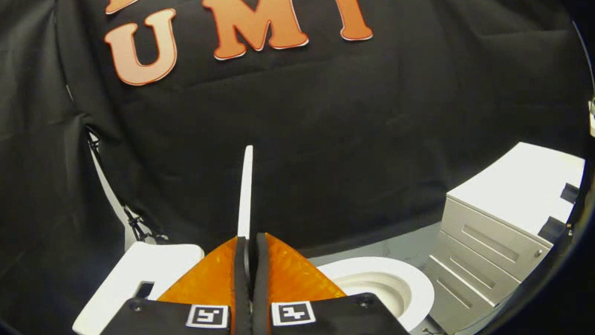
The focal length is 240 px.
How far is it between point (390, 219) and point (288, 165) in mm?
831

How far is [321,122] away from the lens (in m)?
1.024

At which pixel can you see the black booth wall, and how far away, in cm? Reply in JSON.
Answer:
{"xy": [362, 124], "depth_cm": 107.0}

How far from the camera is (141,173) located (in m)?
1.050

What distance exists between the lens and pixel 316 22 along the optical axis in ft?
2.745

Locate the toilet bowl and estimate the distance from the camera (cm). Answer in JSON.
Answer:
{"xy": [385, 287], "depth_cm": 62.3}

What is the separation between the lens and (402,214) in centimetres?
142.0

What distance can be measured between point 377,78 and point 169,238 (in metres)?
1.566

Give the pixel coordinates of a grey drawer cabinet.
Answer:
(492,250)

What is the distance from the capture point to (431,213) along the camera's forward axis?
1.475 metres

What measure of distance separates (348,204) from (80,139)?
143.6 centimetres

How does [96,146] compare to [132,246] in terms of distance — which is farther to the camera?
[96,146]

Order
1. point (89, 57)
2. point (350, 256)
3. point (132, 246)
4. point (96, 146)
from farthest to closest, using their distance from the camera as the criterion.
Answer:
point (350, 256) > point (96, 146) > point (89, 57) > point (132, 246)

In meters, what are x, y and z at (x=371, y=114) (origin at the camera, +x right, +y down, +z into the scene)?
(0.351, -0.267, 1.057)

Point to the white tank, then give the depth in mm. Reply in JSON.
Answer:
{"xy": [132, 284], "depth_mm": 383}

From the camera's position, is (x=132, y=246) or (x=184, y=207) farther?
(x=184, y=207)

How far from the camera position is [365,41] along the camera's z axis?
91.4 centimetres

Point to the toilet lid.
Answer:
(246, 191)

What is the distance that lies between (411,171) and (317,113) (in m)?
0.687

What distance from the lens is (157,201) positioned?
1.146 m

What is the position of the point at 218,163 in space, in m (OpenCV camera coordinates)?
(-0.348, -0.015, 1.029)

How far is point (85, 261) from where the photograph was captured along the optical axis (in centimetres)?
74.6
